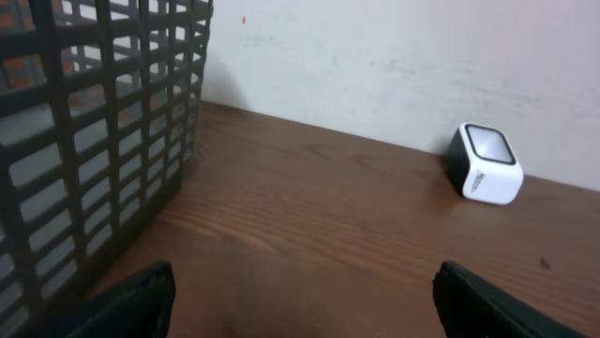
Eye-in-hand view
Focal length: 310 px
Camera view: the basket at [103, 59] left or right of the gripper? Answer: Left, I think.
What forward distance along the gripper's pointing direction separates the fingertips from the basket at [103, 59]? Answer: It's 112 mm.
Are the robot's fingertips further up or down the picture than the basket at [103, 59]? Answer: The robot's fingertips are further down in the picture.
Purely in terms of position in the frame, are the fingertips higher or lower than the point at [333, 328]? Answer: In the frame, the fingertips appear higher than the point at [333, 328].
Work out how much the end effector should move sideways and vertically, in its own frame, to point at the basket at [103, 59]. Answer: You'd move 114 mm left and 53 mm up.
